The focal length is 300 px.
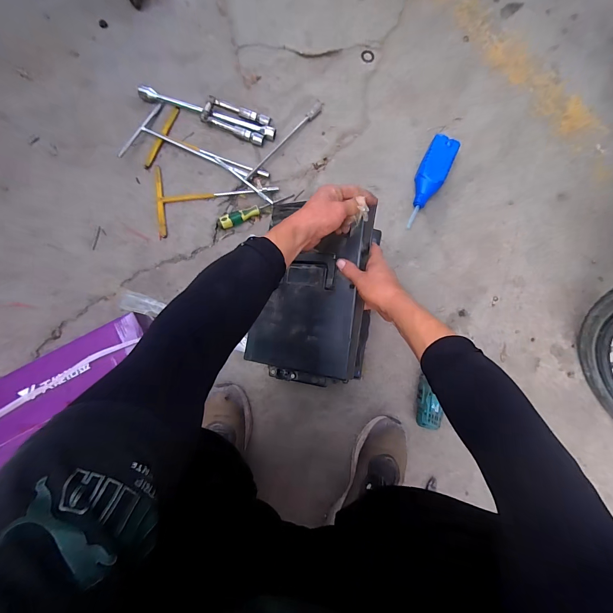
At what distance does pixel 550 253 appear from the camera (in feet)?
2.419

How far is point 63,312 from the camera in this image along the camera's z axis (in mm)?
642

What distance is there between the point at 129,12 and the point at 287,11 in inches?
16.07

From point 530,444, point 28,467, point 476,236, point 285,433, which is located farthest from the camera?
point 476,236

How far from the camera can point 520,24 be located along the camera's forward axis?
32.76 inches

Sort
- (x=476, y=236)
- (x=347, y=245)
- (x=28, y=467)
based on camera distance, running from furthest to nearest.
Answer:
(x=476, y=236) > (x=347, y=245) > (x=28, y=467)

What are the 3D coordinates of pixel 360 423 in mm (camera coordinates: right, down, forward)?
(122, 262, 668)

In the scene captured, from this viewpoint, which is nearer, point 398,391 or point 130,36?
point 398,391

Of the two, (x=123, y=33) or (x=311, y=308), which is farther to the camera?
(x=123, y=33)

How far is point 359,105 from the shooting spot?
77.9 centimetres

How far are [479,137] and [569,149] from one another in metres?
0.246

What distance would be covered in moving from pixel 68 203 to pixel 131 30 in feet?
1.599

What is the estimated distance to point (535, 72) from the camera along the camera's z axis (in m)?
0.812

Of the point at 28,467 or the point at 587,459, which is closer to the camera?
the point at 28,467

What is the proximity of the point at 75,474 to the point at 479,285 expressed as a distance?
2.601 feet

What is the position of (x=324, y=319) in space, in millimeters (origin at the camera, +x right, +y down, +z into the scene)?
(31, 22, 515)

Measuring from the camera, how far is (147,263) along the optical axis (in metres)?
0.687

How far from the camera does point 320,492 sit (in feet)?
2.071

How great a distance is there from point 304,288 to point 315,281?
24mm

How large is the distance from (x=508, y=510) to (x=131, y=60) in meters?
1.109

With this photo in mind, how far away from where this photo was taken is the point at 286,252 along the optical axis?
0.387 metres

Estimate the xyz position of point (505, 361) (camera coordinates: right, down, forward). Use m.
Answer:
(0.471, 0.130, 0.704)

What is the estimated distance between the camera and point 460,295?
717mm
